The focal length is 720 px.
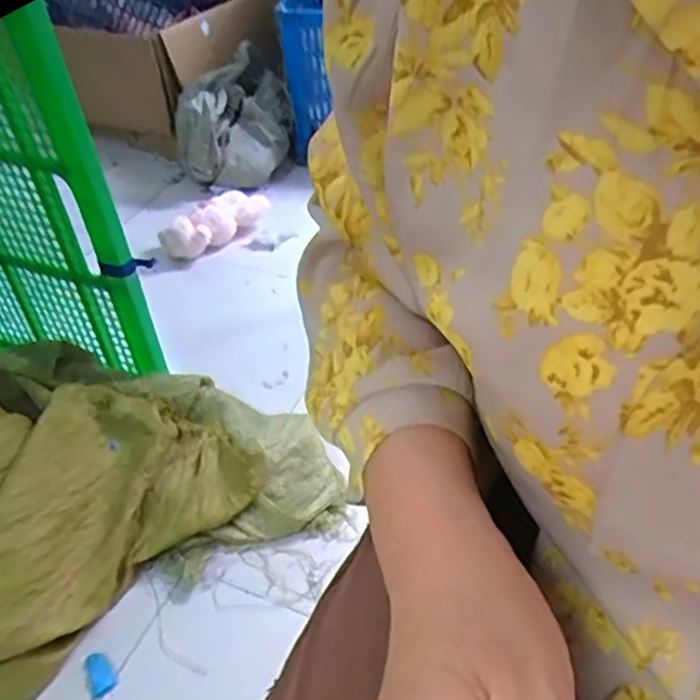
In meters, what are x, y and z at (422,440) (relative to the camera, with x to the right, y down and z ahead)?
(0.029, 0.036, 0.284)

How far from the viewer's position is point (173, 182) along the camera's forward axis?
5.599 feet

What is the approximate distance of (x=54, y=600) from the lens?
857 mm

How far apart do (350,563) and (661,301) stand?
0.259 m

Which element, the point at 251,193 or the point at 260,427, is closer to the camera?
the point at 260,427

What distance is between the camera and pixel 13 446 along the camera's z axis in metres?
0.905

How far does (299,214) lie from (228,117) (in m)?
0.277

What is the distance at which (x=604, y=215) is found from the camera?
0.211m

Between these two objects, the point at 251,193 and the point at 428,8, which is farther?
the point at 251,193

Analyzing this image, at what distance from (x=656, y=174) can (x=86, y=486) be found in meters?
0.861

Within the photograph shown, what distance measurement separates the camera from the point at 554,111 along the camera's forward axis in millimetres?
211

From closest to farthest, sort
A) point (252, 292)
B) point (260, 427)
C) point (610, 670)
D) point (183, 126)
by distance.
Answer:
1. point (610, 670)
2. point (260, 427)
3. point (252, 292)
4. point (183, 126)

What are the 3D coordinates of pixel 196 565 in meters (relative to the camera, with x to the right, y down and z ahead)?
(-0.198, 0.277, 0.921)

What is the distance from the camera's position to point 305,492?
0.977 m

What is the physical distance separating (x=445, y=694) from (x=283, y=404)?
1.007 m

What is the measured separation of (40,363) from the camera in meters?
1.082

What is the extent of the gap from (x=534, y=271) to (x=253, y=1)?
5.400 feet

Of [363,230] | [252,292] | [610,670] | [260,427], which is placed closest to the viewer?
[610,670]

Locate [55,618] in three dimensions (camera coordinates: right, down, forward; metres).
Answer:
(-0.345, 0.315, 0.841)

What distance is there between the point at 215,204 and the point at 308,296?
115.3cm

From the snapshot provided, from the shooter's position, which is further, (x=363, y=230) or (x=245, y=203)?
(x=245, y=203)

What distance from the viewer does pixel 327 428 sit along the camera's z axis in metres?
0.335

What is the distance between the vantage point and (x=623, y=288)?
0.690 ft
